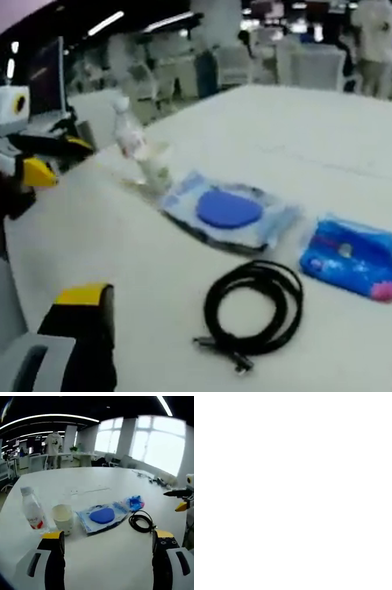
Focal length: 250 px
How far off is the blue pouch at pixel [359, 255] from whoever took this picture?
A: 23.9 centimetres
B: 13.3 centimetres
A: 23.9 centimetres
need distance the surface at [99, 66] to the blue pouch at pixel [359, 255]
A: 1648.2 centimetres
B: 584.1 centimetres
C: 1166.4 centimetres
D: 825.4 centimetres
B: 584.1 centimetres
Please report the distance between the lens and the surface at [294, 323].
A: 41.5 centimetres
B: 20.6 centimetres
B: 20.6 centimetres
